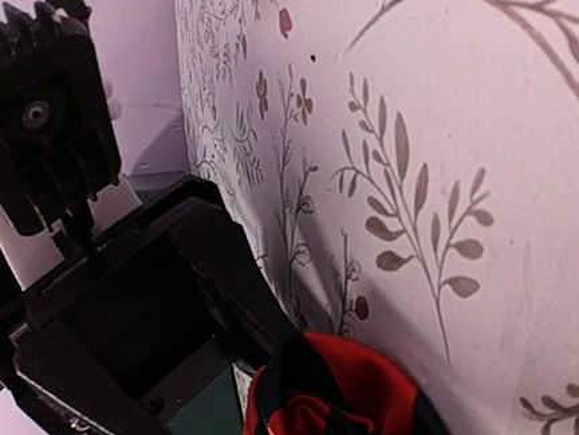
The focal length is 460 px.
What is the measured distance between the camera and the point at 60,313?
0.386 ft

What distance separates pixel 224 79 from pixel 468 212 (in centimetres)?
19.6

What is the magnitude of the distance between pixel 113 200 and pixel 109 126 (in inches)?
2.28

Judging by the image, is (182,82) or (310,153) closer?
(310,153)

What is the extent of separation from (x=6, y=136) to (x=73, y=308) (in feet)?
0.178

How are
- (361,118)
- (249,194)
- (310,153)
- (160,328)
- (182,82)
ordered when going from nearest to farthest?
(361,118), (310,153), (160,328), (249,194), (182,82)

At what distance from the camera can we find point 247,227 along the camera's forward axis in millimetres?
226

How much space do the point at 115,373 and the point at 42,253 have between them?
0.154 ft

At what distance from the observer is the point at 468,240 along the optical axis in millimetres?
62

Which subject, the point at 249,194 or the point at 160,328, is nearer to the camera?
the point at 160,328

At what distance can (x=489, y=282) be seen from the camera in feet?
0.191

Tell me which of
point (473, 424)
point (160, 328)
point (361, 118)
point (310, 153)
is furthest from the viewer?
point (160, 328)

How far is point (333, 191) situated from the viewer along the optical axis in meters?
0.110

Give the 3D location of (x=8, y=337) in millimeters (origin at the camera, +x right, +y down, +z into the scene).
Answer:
(-89, 36, 123)

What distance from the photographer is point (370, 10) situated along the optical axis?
0.255 ft

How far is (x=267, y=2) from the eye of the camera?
139mm

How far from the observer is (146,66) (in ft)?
1.836

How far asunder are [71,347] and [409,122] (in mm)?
99

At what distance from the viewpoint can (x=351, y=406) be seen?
9.5 centimetres

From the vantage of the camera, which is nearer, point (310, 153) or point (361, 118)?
point (361, 118)

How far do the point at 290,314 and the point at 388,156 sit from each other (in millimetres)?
104

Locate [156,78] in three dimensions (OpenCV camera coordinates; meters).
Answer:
(-0.176, -0.182, 0.568)

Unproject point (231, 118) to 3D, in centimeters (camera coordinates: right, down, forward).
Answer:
(-3.0, -5.0, 22.8)
